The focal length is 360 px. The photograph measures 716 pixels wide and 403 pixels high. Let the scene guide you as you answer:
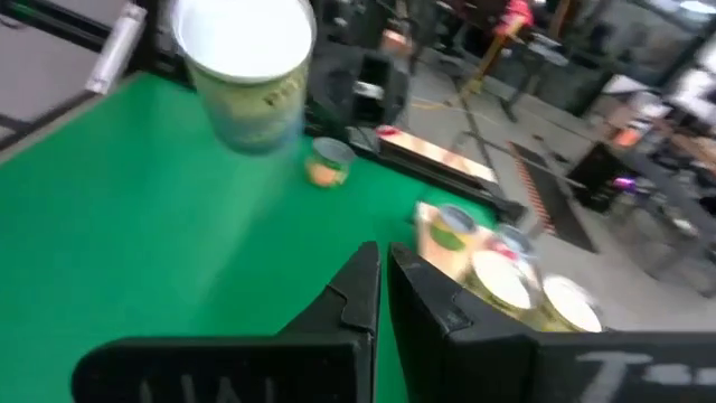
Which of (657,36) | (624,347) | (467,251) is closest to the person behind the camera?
(624,347)

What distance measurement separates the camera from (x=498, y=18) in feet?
11.719

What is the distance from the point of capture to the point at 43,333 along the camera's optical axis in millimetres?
307

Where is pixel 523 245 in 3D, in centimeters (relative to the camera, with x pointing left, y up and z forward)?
(-26.1, -7.1, 55.9)

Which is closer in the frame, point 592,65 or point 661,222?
point 661,222

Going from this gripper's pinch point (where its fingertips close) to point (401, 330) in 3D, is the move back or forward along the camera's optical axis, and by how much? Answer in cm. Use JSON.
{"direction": "back", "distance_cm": 2.2}

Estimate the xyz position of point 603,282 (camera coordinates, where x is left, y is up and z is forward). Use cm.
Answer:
(-163.5, -54.1, 236.0)

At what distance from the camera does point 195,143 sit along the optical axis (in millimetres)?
562

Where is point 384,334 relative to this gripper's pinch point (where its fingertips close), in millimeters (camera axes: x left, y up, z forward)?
(-27, -142, 327)

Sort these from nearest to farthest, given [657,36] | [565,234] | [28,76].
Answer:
[28,76] < [565,234] < [657,36]

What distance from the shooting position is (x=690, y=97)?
10.927 ft

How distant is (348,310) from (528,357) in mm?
34

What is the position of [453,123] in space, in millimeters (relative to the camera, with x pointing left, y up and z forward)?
(-935, 704, 3390)

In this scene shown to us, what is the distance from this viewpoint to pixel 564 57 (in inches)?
151.66

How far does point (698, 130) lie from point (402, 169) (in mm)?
3779

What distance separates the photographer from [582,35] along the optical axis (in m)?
3.792

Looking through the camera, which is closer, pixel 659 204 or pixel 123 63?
pixel 123 63

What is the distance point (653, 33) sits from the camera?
3644mm

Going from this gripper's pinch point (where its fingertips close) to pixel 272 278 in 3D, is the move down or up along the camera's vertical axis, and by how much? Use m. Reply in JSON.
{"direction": "down", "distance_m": 0.075}

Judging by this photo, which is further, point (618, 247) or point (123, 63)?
point (618, 247)

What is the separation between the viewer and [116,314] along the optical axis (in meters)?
0.340

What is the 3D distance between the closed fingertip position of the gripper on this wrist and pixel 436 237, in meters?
0.438

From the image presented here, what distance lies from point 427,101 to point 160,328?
3.516 meters

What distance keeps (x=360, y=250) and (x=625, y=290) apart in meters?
2.990

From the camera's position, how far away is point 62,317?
12.64 inches

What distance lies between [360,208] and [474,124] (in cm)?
329.9

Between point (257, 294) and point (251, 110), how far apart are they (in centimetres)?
25.7
